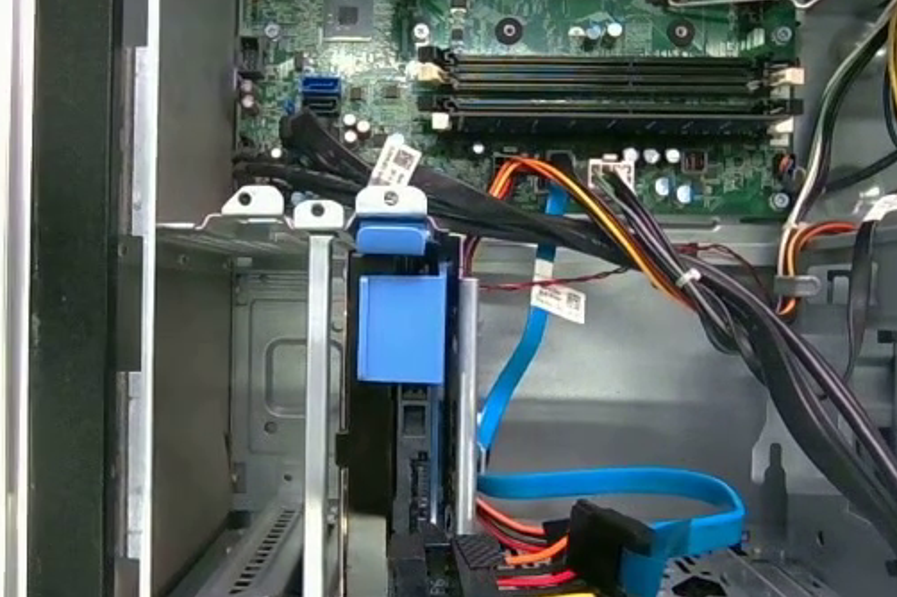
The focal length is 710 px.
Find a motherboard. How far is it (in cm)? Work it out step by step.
Pixel: (476, 8)
Edges: (240, 37), (797, 37)
Size in pixels = 797 - 240 = 557 px
Actual size ≈ 24.3 cm
Distance = focal length * actual size / size in pixels = 710 * 24.3 / 557 = 31.0 cm
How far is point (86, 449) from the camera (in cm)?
16.0
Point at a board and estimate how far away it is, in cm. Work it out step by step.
Pixel: (320, 18)
Edges: (241, 23), (798, 40)
Size in pixels = sqrt((798 - 241)^2 + (40 - 23)^2) = 557 px
Actual size ≈ 24.5 cm
Distance = focal length * actual size / size in pixels = 710 * 24.5 / 557 = 31.2 cm
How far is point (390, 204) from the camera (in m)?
0.173
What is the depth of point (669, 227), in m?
0.313
